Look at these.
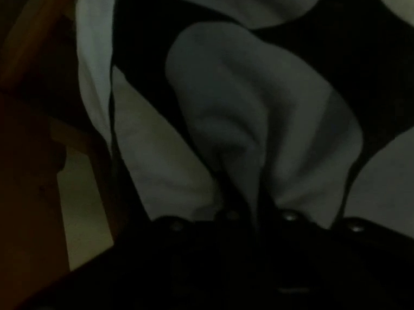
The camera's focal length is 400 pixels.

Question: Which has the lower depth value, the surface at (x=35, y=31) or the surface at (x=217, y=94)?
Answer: The surface at (x=217, y=94).

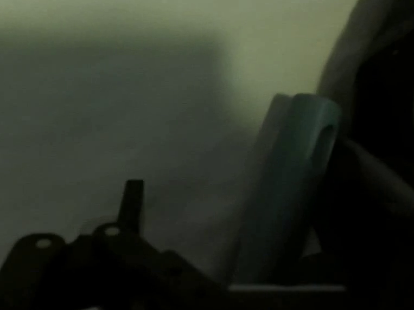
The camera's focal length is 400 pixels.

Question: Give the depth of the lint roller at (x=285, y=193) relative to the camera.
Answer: 171 mm.

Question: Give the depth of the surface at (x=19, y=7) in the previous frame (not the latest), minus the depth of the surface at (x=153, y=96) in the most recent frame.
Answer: 493 mm.

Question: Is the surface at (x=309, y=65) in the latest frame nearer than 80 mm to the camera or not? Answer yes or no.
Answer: No.

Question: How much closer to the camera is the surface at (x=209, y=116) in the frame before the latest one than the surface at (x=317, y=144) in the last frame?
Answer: 25 mm.

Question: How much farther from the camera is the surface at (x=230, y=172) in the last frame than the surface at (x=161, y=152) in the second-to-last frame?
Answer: 29 mm.

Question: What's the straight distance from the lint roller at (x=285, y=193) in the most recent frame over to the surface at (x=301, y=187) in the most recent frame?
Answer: 7 mm.

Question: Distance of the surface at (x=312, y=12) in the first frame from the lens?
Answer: 159 mm.

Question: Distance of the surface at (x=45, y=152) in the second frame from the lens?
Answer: 155 mm.

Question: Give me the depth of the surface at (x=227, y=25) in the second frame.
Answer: 163 mm.

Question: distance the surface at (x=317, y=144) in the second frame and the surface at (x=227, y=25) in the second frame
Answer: 62 mm.

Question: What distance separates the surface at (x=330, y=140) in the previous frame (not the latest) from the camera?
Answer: 155 mm.

